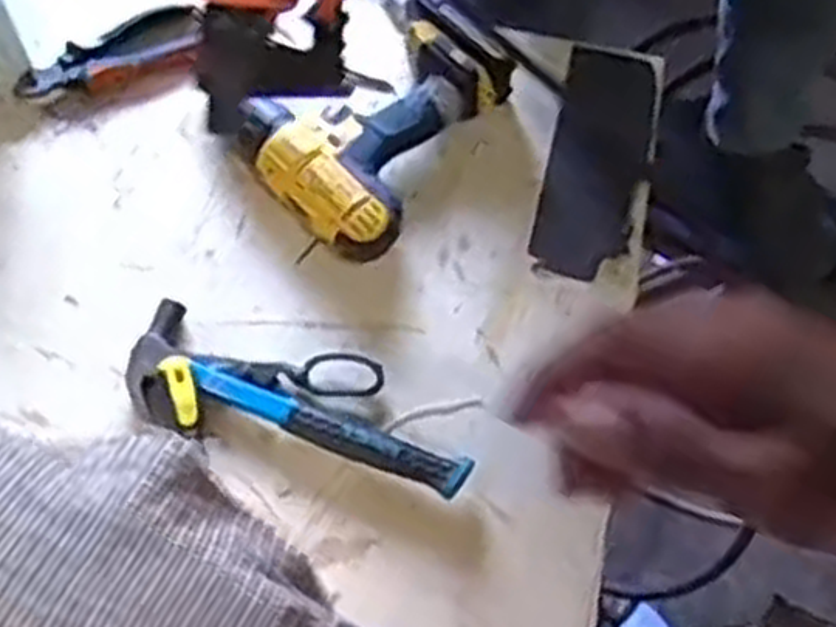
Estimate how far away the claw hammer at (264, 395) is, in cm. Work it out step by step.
Opposite edges: (129, 360), (474, 461)
Actual size across the view ≈ 27.0 cm
Size in the image = √((474 - 129)² + (461 - 360)²) = 359 px
Focal length ≈ 1140 px
Depth = focal length × actual size / size in the image = 1140 × 27.0 / 359 = 85.7 cm
